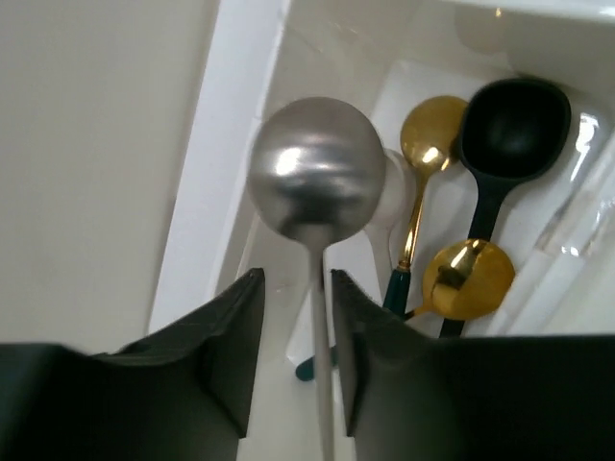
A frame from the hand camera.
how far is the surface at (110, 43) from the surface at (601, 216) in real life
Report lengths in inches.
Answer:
From the surface at (601, 216) to the surface at (110, 43) it is 12.9 inches.
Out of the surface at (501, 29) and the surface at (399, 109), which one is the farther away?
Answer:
Looking at the surface at (501, 29) and the surface at (399, 109), the one further back is the surface at (399, 109).
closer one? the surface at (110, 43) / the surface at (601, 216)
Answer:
Looking at the surface at (110, 43) and the surface at (601, 216), what sits nearer the lens is the surface at (601, 216).
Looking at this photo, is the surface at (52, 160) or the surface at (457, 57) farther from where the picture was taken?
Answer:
Looking at the surface at (52, 160) and the surface at (457, 57), the one further back is the surface at (52, 160).
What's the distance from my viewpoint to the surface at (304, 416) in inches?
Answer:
Measured from the camera, the surface at (304, 416) is 10.5 inches away.
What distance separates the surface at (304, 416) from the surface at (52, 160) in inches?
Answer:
distance from the surface at (304, 416) to the surface at (52, 160) is roughly 10.9 inches
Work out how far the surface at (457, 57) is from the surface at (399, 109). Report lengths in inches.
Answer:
The Euclidean distance from the surface at (457, 57) to the surface at (399, 109) measures 2.0 inches.
